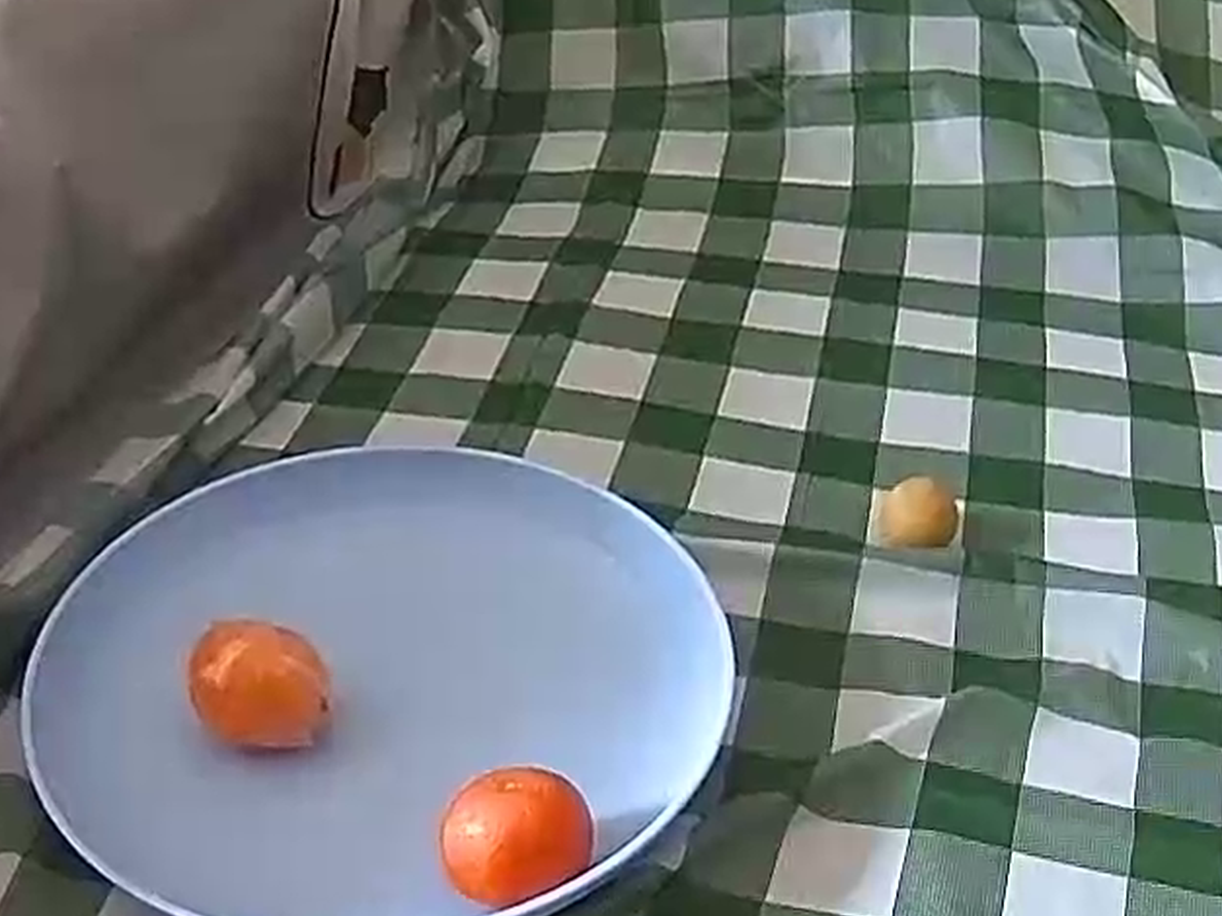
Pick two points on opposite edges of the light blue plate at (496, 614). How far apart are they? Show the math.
Physical span ≈ 19.6 cm
Edge pixels: (24, 701), (733, 701)
Apparent span = 733 - 24 = 709 px
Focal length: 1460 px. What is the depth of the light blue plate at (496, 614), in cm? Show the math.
Depth = focal length * physical span / apparent span = 1460 * 19.6 / 709 = 40.4 cm
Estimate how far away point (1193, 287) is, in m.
0.574
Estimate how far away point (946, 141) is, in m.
0.619
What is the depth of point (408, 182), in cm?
60.5
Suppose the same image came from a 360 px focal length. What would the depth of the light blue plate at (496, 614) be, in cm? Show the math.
Depth = focal length * physical span / apparent span = 360 * 19.6 / 709 = 10.0 cm
